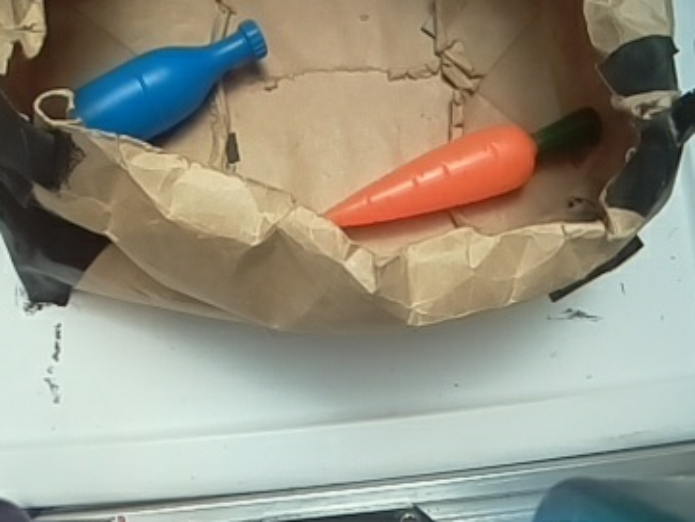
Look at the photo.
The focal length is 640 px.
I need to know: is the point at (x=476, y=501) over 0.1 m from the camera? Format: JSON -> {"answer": true}
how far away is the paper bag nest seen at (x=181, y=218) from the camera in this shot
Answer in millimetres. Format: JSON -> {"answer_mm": 177}
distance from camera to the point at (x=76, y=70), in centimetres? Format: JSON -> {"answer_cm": 29.3}
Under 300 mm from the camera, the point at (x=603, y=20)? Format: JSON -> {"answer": true}
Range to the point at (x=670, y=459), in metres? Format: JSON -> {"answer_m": 0.299}
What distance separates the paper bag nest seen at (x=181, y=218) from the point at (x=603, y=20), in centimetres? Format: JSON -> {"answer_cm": 15.3}
